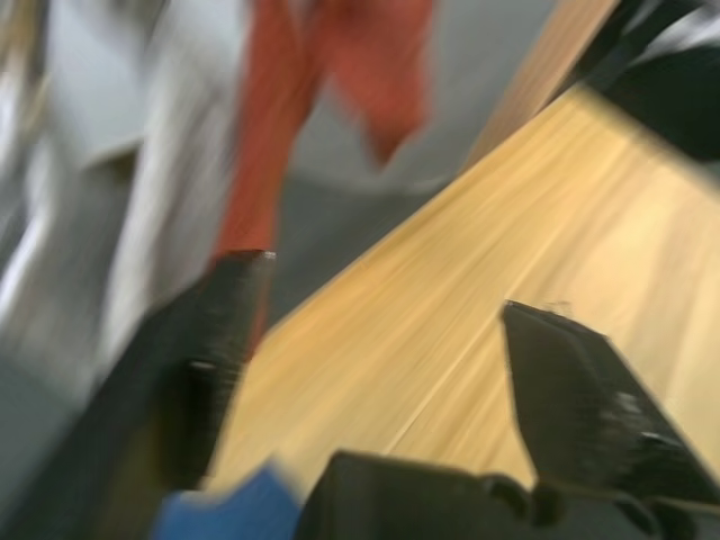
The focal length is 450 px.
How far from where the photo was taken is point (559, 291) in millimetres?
372

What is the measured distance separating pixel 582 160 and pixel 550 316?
472 millimetres

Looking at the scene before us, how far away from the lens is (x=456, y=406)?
0.300 metres

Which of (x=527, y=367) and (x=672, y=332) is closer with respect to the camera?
(x=527, y=367)

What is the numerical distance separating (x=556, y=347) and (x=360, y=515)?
0.052 metres

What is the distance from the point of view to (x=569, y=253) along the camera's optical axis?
15.96 inches

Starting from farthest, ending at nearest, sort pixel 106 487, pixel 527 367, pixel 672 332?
pixel 672 332, pixel 527 367, pixel 106 487

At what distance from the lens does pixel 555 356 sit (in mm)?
83

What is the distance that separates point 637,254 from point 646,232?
1.38 inches

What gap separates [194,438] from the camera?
7.0cm

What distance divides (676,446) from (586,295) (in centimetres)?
34.3

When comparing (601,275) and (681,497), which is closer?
(681,497)

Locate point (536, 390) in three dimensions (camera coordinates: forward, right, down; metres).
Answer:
(0.087, 0.035, 0.024)

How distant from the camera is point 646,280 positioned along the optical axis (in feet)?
1.277

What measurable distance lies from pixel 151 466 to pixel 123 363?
0.015m

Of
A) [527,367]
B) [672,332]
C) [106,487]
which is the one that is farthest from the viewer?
[672,332]

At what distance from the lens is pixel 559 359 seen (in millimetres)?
82

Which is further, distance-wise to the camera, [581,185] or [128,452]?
[581,185]

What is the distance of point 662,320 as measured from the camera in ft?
1.192

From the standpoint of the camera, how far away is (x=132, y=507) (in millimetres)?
60

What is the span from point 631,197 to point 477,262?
0.206 m

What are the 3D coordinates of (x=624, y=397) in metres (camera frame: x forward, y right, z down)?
(0.071, 0.043, 0.020)

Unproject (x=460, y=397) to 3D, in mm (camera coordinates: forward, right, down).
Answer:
(304, 69, 88)
